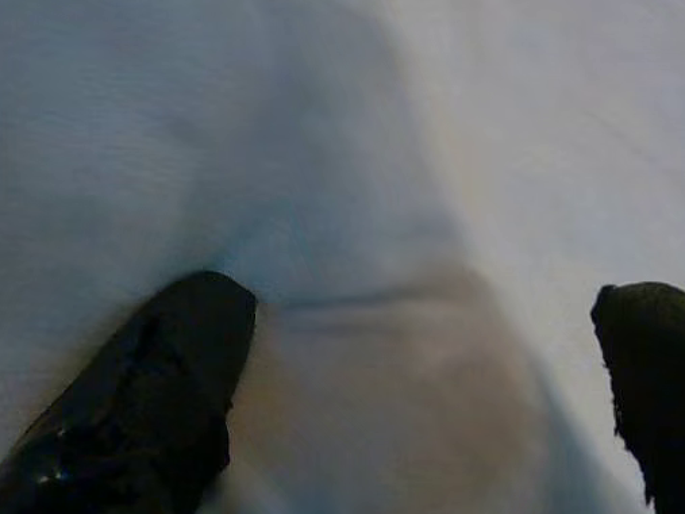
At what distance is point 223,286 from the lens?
0.340 feet

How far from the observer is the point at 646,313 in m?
0.086

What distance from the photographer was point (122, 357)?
0.071 m

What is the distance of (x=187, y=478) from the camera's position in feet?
0.233

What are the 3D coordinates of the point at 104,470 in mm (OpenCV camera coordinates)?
(-25, 23, 60)

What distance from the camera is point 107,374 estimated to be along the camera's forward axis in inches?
2.71

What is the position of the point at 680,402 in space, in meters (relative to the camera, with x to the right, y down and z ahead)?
(0.047, 0.020, 0.073)

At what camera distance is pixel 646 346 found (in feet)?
0.272

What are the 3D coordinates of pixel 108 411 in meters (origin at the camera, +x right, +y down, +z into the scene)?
(-0.026, 0.017, 0.063)

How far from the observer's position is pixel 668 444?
76mm

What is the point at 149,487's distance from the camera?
0.064 metres

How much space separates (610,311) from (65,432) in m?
0.085

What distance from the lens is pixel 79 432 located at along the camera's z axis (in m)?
0.061
